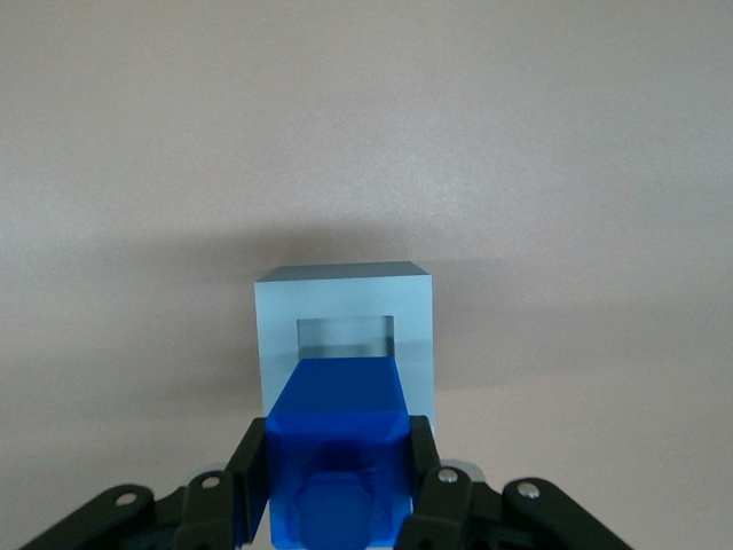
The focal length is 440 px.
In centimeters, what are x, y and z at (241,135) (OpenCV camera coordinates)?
(-8.6, -9.2, 28.9)

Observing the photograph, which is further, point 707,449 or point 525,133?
point 707,449

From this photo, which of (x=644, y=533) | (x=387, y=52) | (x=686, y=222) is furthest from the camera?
(x=644, y=533)

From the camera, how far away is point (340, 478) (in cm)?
12.9

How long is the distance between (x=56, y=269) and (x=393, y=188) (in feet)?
0.762

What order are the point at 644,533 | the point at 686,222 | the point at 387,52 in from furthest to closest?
1. the point at 644,533
2. the point at 686,222
3. the point at 387,52

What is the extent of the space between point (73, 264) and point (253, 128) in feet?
0.495

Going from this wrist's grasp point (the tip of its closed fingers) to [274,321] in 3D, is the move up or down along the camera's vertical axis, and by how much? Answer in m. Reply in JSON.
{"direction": "up", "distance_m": 0.030}

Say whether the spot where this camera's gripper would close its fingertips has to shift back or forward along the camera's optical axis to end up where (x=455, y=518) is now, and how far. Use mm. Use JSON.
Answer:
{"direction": "back", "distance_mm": 66}

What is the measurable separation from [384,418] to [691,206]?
292 millimetres

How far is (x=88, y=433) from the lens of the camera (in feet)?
1.007

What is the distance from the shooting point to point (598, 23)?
0.957 ft

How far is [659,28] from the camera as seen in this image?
29.4cm

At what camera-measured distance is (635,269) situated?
31.1 cm

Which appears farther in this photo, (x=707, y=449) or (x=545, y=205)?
(x=707, y=449)

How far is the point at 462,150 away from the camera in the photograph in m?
0.297

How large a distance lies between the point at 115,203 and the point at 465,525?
0.965 feet

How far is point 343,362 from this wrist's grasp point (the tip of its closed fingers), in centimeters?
4.6

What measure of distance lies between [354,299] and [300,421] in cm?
9.1

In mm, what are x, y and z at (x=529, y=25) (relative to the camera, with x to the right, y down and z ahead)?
(105, -166, 290)

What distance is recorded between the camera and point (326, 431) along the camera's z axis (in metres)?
0.138

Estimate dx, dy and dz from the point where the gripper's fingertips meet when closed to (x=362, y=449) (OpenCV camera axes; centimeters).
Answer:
(0.7, 0.1, -1.8)

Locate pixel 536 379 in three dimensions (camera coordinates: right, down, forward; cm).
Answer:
(11.9, 7.5, 31.6)

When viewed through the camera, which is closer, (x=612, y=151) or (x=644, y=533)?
(x=612, y=151)

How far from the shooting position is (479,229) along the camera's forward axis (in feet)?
0.994

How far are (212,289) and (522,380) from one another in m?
0.227

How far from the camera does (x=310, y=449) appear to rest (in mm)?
137
